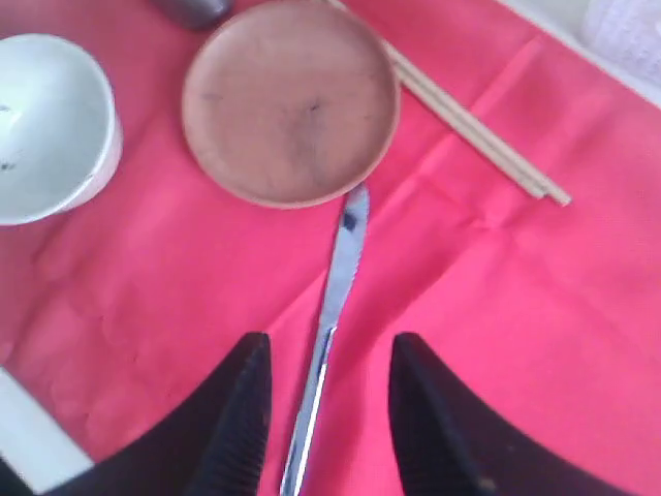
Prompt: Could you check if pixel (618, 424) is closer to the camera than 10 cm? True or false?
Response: false

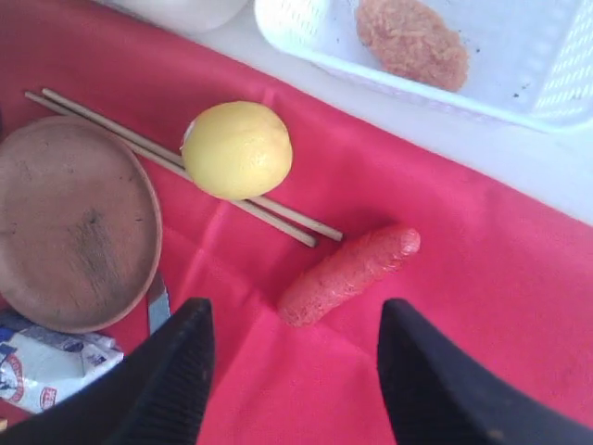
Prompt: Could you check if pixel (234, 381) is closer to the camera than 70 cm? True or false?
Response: true

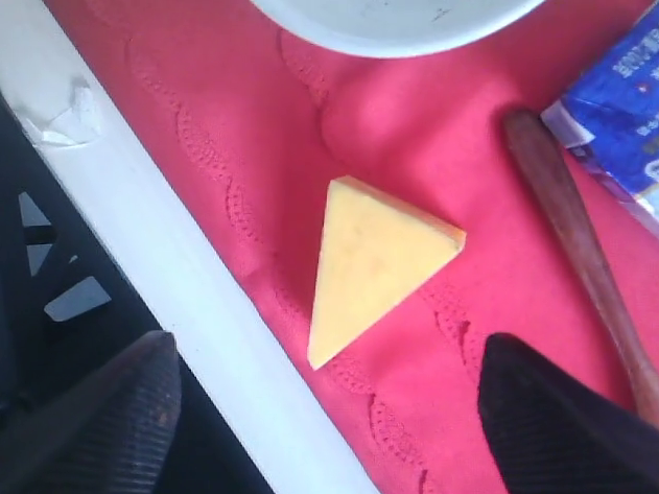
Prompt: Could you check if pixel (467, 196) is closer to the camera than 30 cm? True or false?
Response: true

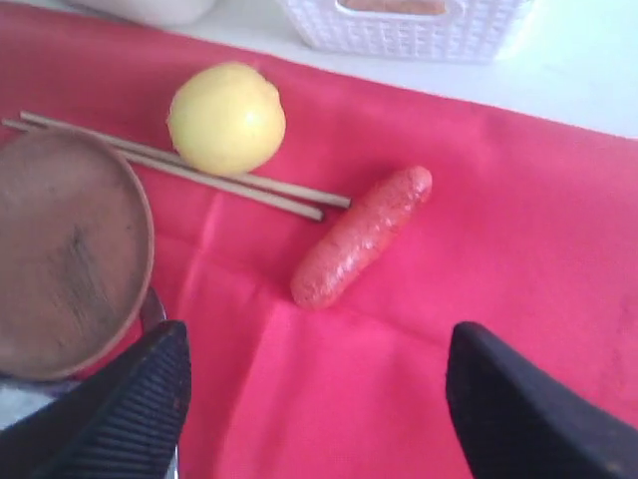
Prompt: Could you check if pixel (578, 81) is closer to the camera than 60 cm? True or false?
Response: true

